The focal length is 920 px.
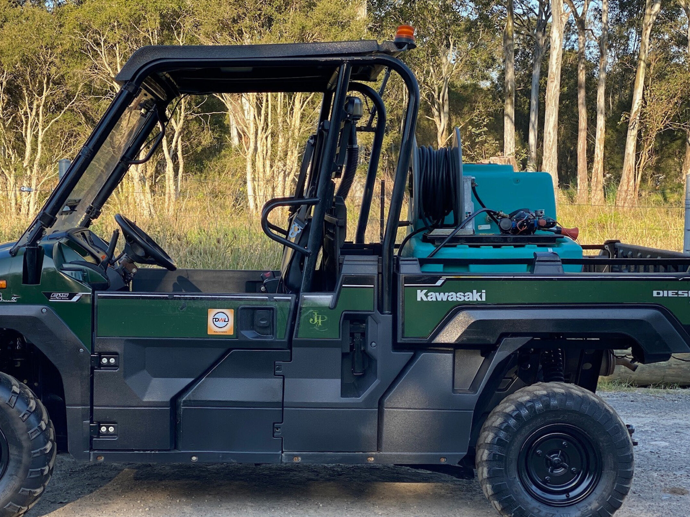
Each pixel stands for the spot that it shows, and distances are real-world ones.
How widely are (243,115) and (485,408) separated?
1298 cm

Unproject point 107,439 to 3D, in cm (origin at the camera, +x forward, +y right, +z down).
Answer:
(443, -116, 88)

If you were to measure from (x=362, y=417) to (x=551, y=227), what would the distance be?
5.29 ft

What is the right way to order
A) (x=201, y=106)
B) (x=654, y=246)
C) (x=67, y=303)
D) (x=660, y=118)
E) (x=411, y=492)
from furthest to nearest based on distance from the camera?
(x=660, y=118) → (x=201, y=106) → (x=654, y=246) → (x=411, y=492) → (x=67, y=303)

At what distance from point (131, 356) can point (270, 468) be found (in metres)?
1.50

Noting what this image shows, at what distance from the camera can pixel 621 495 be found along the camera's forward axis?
14.8 ft

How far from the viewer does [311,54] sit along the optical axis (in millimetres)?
4451

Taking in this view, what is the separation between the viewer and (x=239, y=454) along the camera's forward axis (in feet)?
14.6

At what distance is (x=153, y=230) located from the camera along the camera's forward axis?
35.4 ft

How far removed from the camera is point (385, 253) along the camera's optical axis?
450 centimetres

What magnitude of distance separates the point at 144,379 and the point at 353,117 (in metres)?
1.69

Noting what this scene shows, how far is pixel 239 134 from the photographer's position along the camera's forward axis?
69.3ft

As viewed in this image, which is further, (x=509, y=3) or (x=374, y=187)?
(x=509, y=3)

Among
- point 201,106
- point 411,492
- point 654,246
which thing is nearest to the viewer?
point 411,492

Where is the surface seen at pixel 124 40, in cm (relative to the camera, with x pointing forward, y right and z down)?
(2312, -555, -548)

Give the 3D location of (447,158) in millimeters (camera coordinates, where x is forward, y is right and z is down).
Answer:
(5017, 548, -538)

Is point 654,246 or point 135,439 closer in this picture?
point 135,439

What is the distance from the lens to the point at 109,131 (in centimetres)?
455

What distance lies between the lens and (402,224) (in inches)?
221

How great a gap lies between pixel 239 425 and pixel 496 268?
5.13 ft

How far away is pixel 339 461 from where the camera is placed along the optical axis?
14.7ft

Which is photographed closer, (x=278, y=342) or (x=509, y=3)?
(x=278, y=342)

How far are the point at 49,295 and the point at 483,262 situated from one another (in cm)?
223
